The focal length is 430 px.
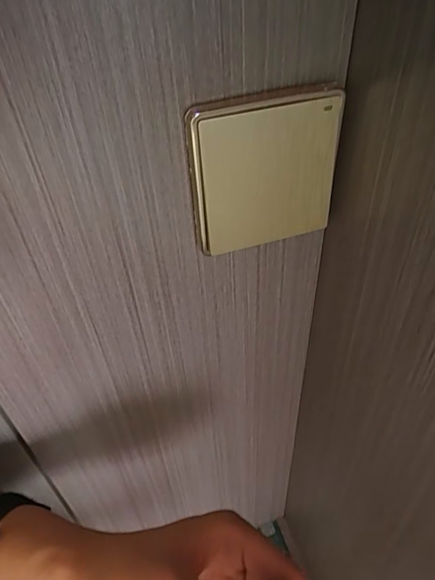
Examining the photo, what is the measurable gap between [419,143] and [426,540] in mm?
235

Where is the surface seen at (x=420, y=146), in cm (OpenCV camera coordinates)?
(9.2, -6.5, 19.4)

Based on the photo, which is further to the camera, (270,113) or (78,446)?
(78,446)

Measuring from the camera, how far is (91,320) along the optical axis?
27.5cm

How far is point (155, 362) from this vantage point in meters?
0.320

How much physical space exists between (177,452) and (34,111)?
1.073 ft

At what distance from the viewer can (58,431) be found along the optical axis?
0.337 meters

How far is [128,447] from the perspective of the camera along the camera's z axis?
385 millimetres

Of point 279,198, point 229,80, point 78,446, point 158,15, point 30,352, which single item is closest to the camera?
point 158,15

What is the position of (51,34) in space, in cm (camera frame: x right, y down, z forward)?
(-6.7, -10.4, 17.5)

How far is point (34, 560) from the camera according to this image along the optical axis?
0.249 m

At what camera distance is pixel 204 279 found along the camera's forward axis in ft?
0.930

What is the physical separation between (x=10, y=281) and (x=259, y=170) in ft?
0.490

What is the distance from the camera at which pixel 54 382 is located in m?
0.300

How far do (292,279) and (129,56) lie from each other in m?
0.182

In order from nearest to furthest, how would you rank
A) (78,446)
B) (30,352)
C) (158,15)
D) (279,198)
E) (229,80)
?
(158,15)
(229,80)
(279,198)
(30,352)
(78,446)

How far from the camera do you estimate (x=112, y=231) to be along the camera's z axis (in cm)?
23.9

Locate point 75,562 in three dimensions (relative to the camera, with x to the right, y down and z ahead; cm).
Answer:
(-8.0, 15.3, 24.1)

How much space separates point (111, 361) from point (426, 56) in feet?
0.829

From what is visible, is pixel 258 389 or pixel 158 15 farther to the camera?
pixel 258 389

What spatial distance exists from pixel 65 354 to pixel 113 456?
14.5 centimetres

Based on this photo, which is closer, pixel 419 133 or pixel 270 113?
pixel 419 133

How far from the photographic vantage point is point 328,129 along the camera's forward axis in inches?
9.03
